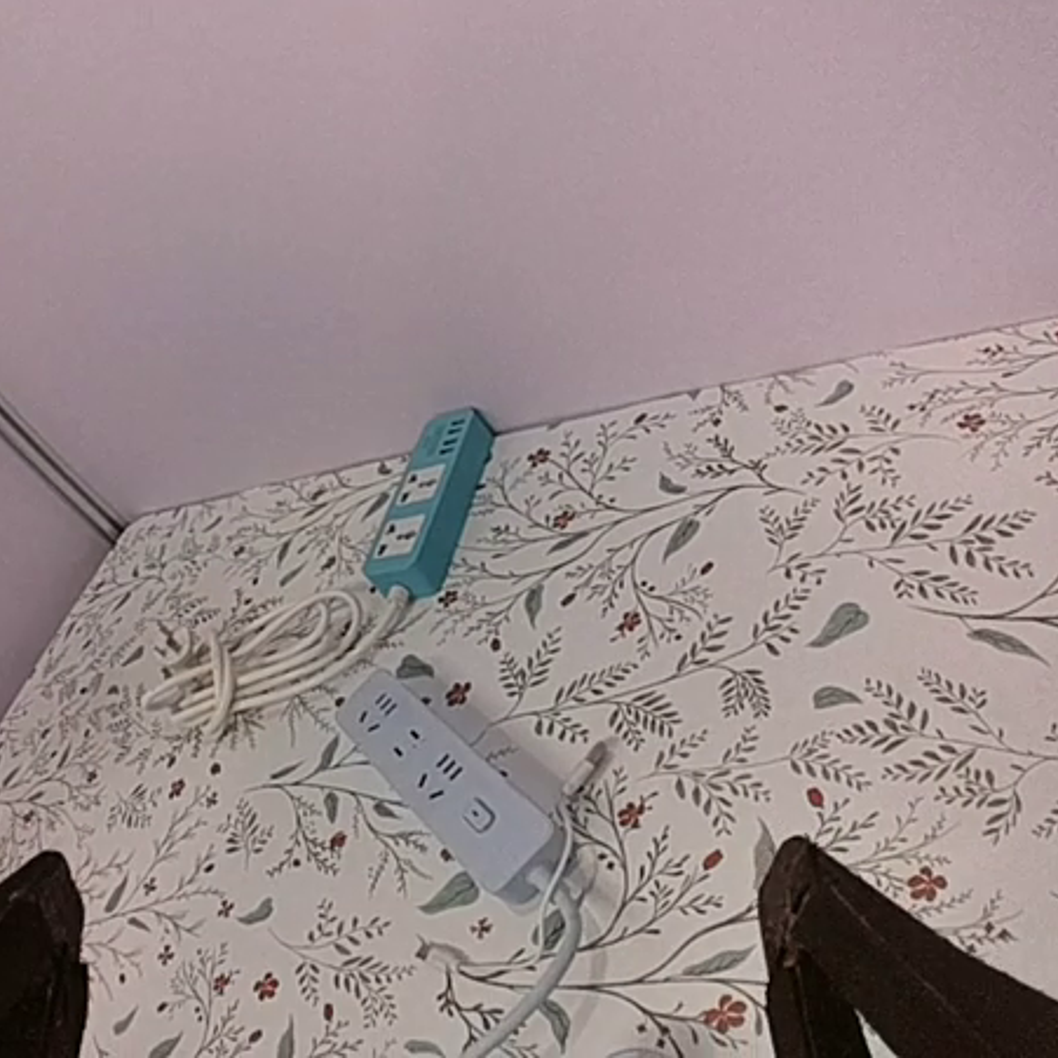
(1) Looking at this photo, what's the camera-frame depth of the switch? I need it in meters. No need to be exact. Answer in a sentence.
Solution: Relative to the camera, the switch sits at a depth of 0.35m.
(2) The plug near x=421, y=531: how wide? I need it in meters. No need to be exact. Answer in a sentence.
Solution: To fit around the plug near x=421, y=531, the fingers should spread 0.06m.
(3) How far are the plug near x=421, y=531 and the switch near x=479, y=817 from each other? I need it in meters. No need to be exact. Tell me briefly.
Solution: The plug near x=421, y=531 and the switch near x=479, y=817 are 0.23m apart.
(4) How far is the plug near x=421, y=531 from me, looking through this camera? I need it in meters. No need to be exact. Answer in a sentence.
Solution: The distance from the camera to the plug near x=421, y=531 is 0.54m.
